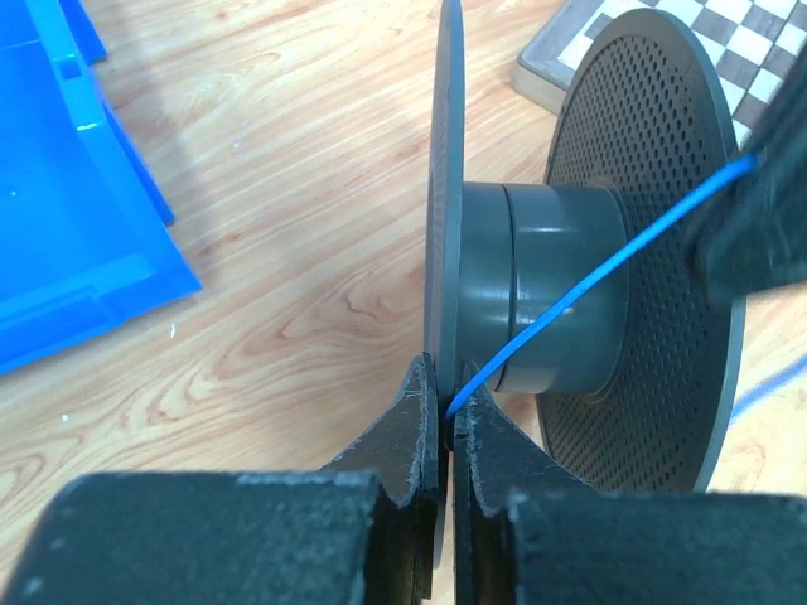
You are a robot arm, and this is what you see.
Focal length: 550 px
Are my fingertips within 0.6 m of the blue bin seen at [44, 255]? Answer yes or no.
Yes.
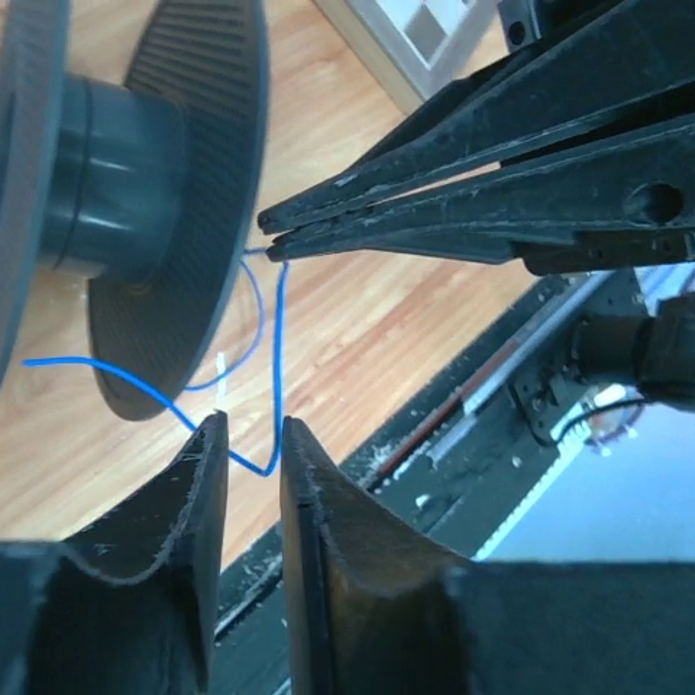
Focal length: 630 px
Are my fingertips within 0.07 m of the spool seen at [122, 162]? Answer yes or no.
No.
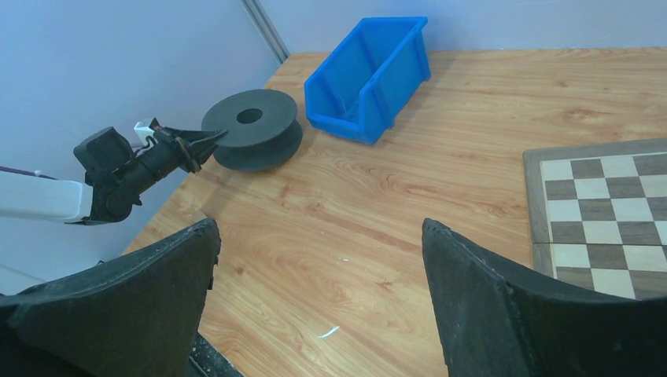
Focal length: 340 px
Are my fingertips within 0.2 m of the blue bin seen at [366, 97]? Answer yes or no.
No.
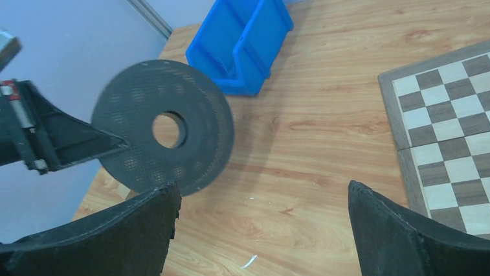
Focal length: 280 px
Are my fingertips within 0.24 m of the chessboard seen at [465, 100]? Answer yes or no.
No.
